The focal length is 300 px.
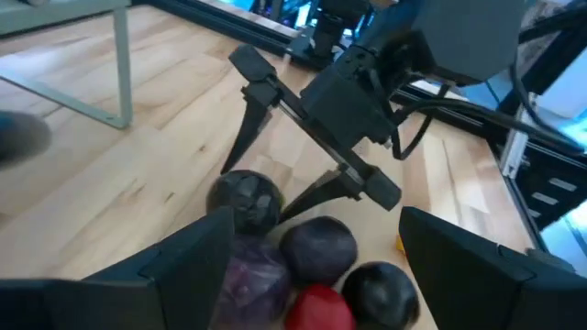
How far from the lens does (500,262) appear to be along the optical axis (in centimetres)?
6.5

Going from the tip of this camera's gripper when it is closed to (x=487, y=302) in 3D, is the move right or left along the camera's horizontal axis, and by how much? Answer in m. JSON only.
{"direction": "right", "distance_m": 0.033}

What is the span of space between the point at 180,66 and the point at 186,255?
453 mm

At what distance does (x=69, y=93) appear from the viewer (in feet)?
1.13

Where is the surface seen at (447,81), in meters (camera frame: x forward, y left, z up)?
(0.181, -0.093, 0.053)

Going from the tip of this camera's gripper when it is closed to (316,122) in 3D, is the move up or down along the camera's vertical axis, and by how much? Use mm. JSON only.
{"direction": "up", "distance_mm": 57}

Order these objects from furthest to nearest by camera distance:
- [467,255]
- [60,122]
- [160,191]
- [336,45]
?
[336,45], [60,122], [160,191], [467,255]

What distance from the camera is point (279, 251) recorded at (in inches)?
8.60

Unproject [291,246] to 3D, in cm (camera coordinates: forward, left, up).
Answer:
(23.5, 0.3, -6.2)

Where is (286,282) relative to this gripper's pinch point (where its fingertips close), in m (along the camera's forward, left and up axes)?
(0.089, 0.016, -0.058)

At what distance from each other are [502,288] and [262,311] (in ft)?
0.49

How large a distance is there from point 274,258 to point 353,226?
0.440 feet

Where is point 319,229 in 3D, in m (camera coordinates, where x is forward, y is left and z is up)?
(0.235, -0.019, -0.049)

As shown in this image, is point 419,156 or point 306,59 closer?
point 419,156

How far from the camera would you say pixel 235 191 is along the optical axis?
230mm

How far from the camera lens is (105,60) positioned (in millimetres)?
413

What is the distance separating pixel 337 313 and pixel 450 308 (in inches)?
5.34

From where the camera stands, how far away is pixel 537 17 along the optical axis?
46.6 cm

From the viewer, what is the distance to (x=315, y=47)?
0.56m

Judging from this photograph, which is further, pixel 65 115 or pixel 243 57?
pixel 65 115

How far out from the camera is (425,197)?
1.274 ft

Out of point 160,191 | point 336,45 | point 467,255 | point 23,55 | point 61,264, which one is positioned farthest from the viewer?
point 336,45

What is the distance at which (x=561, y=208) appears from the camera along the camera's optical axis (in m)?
0.61

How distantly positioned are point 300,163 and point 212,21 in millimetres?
402

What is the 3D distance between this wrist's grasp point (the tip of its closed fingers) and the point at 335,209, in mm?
222

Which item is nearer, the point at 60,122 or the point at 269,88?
the point at 269,88
